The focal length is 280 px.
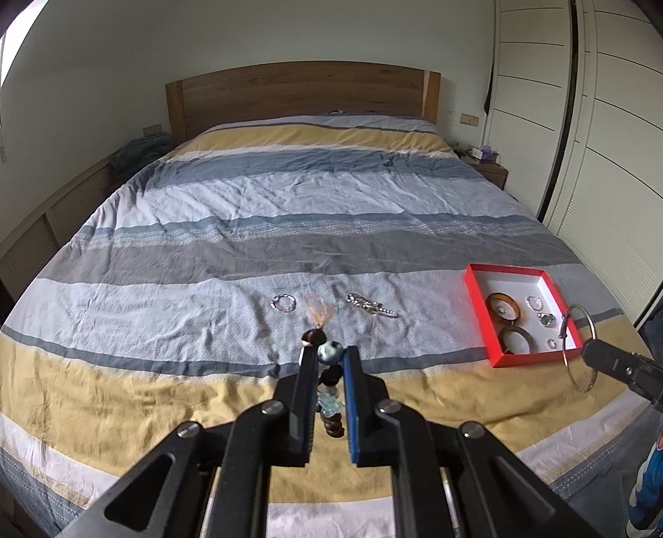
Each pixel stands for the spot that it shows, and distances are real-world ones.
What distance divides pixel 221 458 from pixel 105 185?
6.631 ft

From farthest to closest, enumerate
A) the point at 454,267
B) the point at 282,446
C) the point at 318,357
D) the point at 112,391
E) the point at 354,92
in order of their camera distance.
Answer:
the point at 354,92, the point at 454,267, the point at 112,391, the point at 318,357, the point at 282,446

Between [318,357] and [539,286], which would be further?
[539,286]

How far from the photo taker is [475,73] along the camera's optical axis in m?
1.476

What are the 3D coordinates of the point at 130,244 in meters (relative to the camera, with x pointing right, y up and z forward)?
(-0.535, 0.073, 0.590)

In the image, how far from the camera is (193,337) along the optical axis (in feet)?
1.249

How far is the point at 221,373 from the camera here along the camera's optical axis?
337 millimetres

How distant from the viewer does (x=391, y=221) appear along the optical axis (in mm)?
682

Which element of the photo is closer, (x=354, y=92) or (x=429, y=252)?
(x=429, y=252)

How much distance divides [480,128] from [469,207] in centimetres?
156.0

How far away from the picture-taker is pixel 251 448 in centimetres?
5.8

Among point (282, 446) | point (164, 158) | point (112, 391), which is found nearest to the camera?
point (282, 446)

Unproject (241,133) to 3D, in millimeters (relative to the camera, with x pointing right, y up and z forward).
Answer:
(-484, 738, 1299)

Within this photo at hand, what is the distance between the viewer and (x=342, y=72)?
1446mm

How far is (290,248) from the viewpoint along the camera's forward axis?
567 millimetres

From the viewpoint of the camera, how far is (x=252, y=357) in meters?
0.363

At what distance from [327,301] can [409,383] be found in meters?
0.189

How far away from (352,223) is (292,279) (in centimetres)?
25.7

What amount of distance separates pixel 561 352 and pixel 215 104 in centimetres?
204.0

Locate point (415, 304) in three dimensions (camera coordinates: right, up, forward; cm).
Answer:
(14.4, -6.0, 45.3)

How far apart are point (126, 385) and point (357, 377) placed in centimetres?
39.8

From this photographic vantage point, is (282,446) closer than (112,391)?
Yes

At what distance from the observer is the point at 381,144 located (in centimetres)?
132.8
